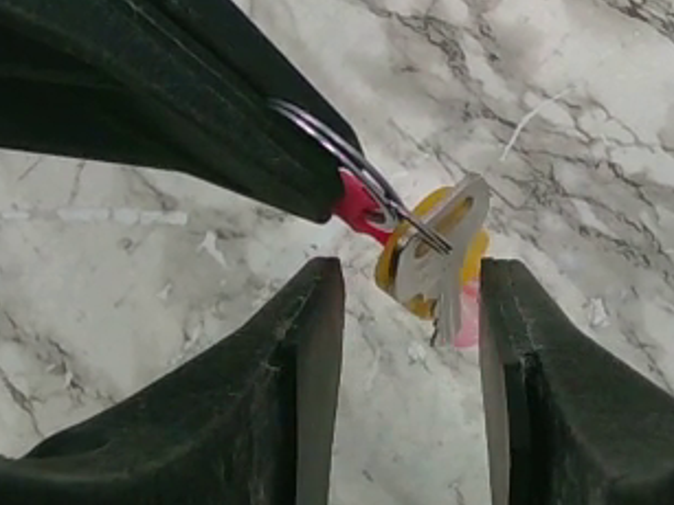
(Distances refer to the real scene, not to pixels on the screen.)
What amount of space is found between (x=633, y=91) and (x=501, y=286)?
0.774ft

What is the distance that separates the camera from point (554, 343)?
0.101 m

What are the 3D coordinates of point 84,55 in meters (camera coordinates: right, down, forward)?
(-0.034, -0.027, 0.120)

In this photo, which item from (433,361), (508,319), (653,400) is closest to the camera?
(653,400)

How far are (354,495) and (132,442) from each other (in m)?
0.253

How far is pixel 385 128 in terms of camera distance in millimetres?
359

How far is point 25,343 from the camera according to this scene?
0.379 metres

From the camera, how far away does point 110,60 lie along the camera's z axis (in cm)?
12.1

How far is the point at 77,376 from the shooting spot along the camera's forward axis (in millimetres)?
367

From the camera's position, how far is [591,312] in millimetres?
310

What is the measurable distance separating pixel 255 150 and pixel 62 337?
268 millimetres

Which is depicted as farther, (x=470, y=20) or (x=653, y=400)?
(x=470, y=20)

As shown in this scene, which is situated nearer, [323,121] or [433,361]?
[323,121]

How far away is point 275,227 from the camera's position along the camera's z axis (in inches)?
14.20

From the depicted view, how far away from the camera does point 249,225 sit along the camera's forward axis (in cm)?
36.5

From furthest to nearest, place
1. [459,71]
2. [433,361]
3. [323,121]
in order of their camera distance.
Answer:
[459,71]
[433,361]
[323,121]

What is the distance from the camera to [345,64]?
14.74 inches

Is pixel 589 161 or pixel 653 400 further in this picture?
pixel 589 161

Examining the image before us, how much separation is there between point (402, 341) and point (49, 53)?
0.710ft

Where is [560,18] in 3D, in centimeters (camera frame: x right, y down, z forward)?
(9.4, -9.8, 35.0)

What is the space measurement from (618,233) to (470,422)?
0.088 metres

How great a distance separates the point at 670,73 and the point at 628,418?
284mm

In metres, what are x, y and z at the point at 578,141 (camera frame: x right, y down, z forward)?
(0.095, -0.043, 0.331)
